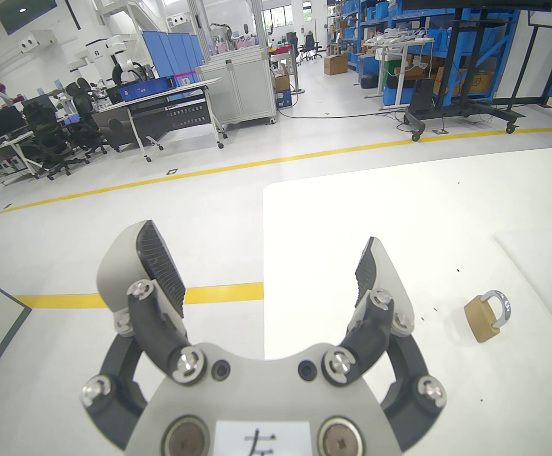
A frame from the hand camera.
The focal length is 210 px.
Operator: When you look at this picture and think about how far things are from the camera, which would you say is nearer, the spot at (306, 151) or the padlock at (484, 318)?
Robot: the padlock at (484, 318)
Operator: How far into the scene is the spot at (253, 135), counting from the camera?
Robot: about 2.79m
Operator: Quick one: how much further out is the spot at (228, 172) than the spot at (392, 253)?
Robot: about 1.83m
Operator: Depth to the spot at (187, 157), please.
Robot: about 2.64m
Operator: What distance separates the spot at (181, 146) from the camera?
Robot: about 3.00m
